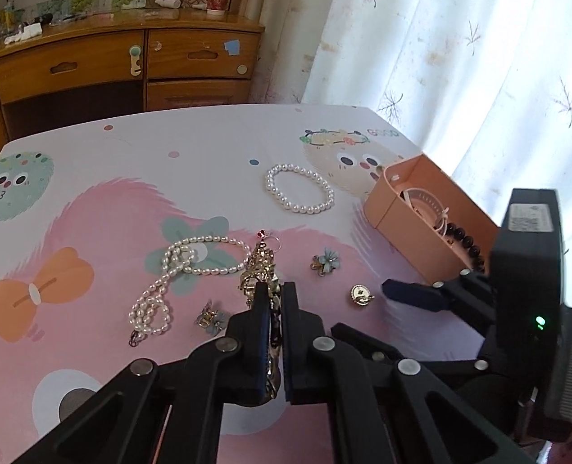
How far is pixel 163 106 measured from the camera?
0.73 meters

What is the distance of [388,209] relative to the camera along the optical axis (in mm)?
263

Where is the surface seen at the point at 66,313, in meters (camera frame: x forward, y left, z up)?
(0.147, 0.156, -0.062)

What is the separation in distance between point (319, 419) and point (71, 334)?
0.18m

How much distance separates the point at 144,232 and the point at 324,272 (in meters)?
0.15

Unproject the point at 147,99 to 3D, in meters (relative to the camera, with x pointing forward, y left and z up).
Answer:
(0.691, 0.418, 0.397)

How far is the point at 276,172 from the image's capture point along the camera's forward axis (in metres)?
0.30

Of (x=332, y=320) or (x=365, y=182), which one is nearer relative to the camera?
(x=332, y=320)

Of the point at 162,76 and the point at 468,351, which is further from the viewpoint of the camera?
the point at 162,76

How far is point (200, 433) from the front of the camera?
0.147ft

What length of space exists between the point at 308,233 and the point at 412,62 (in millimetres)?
407

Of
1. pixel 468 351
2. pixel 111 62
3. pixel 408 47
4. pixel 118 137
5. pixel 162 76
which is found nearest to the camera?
pixel 468 351

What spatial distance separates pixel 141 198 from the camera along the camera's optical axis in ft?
0.77

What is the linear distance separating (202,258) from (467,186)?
44.1 centimetres

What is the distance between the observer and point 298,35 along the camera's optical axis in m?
0.57

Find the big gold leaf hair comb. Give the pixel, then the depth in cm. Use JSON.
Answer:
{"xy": [262, 265], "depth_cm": 15.1}

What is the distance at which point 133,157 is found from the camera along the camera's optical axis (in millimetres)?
265

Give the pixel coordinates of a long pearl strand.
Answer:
(182, 266)

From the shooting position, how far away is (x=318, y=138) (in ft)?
1.26
